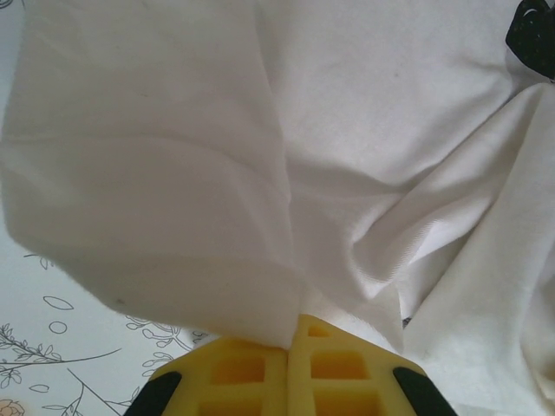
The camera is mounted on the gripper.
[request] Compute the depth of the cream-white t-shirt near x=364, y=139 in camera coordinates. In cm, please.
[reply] 15.0 centimeters.
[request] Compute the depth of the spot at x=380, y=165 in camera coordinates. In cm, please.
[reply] 15.6 centimeters.
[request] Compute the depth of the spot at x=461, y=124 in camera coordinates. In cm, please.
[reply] 15.9 centimeters.
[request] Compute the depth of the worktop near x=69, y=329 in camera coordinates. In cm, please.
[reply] 13.9 centimeters.
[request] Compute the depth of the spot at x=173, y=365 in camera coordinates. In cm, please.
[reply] 6.6 centimeters.
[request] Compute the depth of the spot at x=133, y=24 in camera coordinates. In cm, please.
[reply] 11.1 centimeters.
